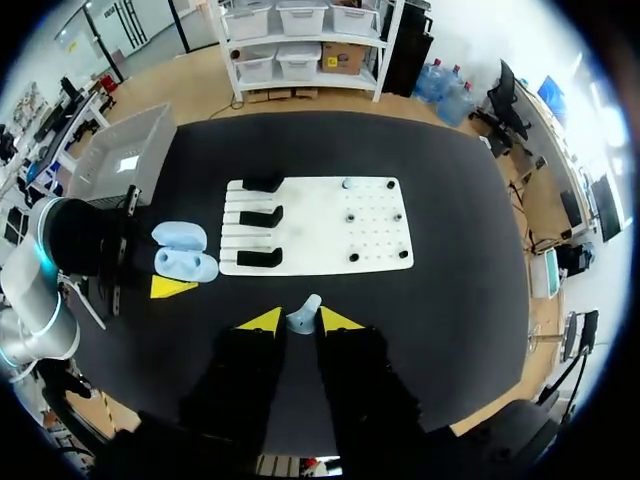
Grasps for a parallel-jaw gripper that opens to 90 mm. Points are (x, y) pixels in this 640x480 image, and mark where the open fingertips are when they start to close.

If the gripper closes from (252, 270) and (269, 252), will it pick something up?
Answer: No

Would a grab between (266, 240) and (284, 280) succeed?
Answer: Yes

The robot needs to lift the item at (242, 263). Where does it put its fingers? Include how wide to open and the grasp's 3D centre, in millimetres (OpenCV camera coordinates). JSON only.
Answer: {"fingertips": [[262, 247], [263, 276]], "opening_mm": 43, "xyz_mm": [-63, 40, 294]}

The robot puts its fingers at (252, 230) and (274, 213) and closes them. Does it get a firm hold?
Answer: No

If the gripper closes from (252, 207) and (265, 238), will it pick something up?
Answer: Yes

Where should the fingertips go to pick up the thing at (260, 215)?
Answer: [[262, 235], [263, 208]]

